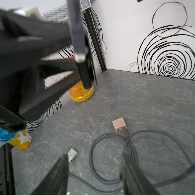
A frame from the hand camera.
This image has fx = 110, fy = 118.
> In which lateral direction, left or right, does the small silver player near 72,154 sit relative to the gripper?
left
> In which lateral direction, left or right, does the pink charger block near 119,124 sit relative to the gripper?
right
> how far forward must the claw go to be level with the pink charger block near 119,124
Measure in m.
0.235m
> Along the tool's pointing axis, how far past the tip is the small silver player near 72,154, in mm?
187mm
